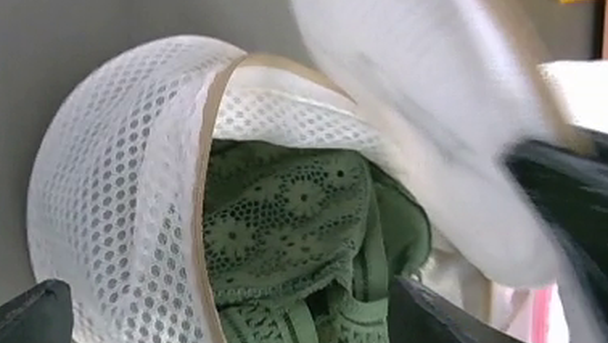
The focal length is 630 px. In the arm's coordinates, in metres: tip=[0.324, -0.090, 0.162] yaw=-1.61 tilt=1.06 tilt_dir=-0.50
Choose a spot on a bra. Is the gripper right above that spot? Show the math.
Bra: at (293, 245)
Spot straight below the gripper: (101, 277)
Offset right in the image ≈ 0.057 m
Offset up in the image ≈ 0.010 m
Image right, in the arm's axes = (cos(yaw), sin(yaw)) = (cos(-1.61), sin(-1.61)) = (-0.039, -0.999)
Image up, in the arm's axes = (-sin(yaw), cos(yaw)) = (0.999, -0.039)
Move = offset right × image right + offset up × image up = 0.057 × (-0.039, -0.999) + 0.010 × (0.999, -0.039) = (0.008, -0.057) m
Goal = tip + move = (0.324, -0.090) + (0.008, -0.057) = (0.332, -0.147) m
Distance to move = √(0.008² + (-0.057)²) = 0.058 m
Lined up (within 0.02 m)? 0.058 ≥ 0.02, so no
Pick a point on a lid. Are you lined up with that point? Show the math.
Lid: at (422, 84)
Spot straight below the gripper: (101, 277)
Offset right in the image ≈ 0.066 m
Offset up in the image ≈ 0.058 m
Image right, in the arm's axes = (cos(yaw), sin(yaw)) = (cos(-1.61), sin(-1.61)) = (-0.039, -0.999)
Image up, in the arm's axes = (-sin(yaw), cos(yaw)) = (0.999, -0.039)
Move = offset right × image right + offset up × image up = 0.066 × (-0.039, -0.999) + 0.058 × (0.999, -0.039) = (0.055, -0.068) m
Goal = tip + move = (0.324, -0.090) + (0.055, -0.068) = (0.379, -0.158) m
Distance to move = √(0.055² + (-0.068)²) = 0.087 m
Lined up (within 0.02 m)? 0.087 ≥ 0.02, so no
